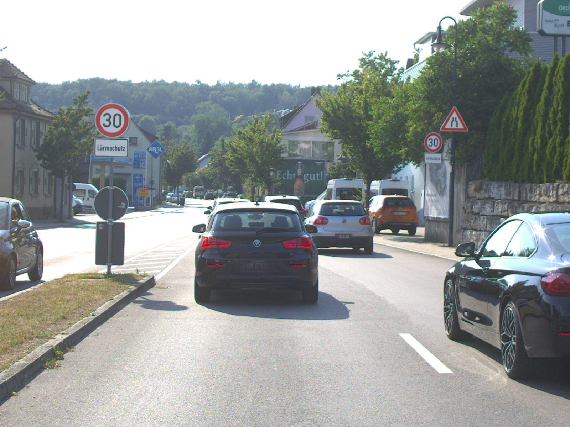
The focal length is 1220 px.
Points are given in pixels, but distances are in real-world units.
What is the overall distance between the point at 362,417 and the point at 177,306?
28.1 feet

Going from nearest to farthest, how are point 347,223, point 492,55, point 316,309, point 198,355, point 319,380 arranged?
point 319,380 → point 198,355 → point 316,309 → point 347,223 → point 492,55

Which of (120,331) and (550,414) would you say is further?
(120,331)

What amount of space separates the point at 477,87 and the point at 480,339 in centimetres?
2586

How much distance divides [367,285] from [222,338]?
344 inches

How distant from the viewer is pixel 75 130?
242ft

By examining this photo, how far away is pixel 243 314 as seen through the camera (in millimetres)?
15988

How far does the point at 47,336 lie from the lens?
1190cm

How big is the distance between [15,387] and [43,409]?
1.46 ft

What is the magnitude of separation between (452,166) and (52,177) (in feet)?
139

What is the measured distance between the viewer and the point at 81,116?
72953 millimetres

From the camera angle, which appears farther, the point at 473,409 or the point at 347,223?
the point at 347,223

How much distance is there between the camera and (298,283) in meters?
16.4

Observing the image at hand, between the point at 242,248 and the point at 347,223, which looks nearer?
the point at 242,248

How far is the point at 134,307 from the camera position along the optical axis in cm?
1667

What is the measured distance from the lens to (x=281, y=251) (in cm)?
1642

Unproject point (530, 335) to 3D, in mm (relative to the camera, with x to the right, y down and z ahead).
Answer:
(1931, 956, 9625)

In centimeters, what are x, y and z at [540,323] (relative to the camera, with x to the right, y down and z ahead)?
(198, 85, 951)

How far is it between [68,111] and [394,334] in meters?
61.3

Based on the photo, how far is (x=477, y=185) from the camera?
121 ft

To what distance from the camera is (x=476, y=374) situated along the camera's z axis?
10.7 meters

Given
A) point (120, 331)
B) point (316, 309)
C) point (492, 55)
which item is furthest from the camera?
point (492, 55)

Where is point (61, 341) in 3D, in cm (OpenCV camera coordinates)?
(-214, 123, 1171)
